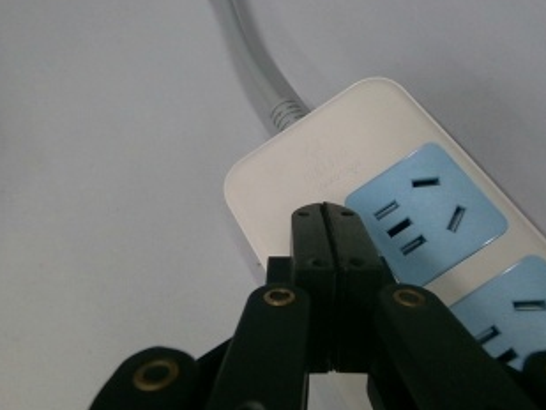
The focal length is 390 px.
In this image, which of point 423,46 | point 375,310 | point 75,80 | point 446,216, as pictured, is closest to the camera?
point 375,310

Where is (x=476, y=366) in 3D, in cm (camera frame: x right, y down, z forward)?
(2.8, 2.3, 5.3)

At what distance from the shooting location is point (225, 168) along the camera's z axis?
16.8 centimetres

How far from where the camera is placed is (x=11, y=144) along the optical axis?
21.0 centimetres

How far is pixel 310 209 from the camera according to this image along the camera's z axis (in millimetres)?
117

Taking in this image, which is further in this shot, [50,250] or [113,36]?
[113,36]

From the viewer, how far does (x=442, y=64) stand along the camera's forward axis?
0.513ft

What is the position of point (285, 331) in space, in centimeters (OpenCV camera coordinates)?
(0.2, 2.0, 6.2)

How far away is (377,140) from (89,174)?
0.14m

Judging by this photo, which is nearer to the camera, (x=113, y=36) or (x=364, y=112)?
(x=364, y=112)

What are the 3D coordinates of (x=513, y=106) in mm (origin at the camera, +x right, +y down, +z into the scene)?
(92, -37, 143)

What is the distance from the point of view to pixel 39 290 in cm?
17.5

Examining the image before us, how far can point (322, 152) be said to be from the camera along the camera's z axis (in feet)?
0.41

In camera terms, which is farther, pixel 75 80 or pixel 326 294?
pixel 75 80

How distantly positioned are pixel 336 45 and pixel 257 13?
4.8cm

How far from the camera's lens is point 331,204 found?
0.392ft

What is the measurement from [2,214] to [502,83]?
0.24 meters

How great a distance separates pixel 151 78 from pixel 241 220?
111mm

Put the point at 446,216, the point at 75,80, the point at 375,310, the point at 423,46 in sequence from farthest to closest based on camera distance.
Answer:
the point at 75,80
the point at 423,46
the point at 446,216
the point at 375,310

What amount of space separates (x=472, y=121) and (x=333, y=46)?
2.73 inches

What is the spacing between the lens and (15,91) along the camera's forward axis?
22.3 cm

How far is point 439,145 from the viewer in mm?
116
